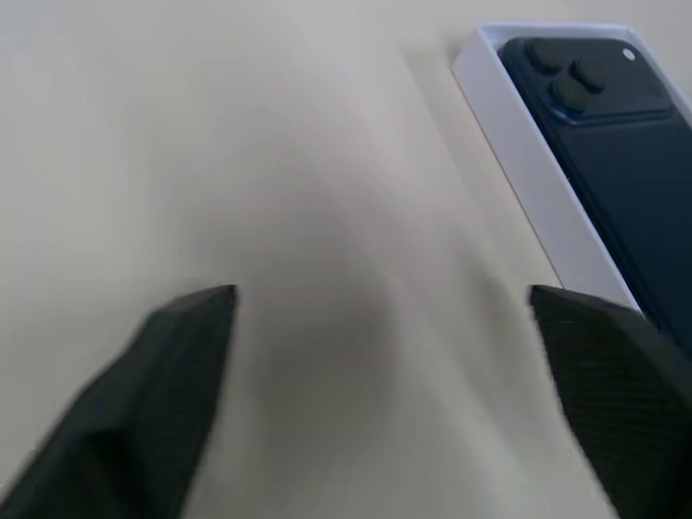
Guess how far the spot at pixel column 350, row 418 is from the lens.
Answer:
0.10 meters
Distance between the spot at pixel column 504, row 38 and the spot at pixel column 350, row 418 please
Answer:
0.15 meters
Depth to the spot at pixel column 533, row 301, please.
Answer:
0.10 meters
How far is the spot at pixel column 441, row 278 to the spot at pixel column 54, row 292?
Answer:
0.10 meters
What's the camera depth reading for the spot at pixel column 504, row 38?
Answer:
0.16 meters
Which one's further back, the spot at pixel column 54, row 292 or the spot at pixel column 441, row 278?
Answer:
the spot at pixel column 441, row 278
distance from camera to the spot at pixel column 390, row 347?
Answer:
0.11 meters
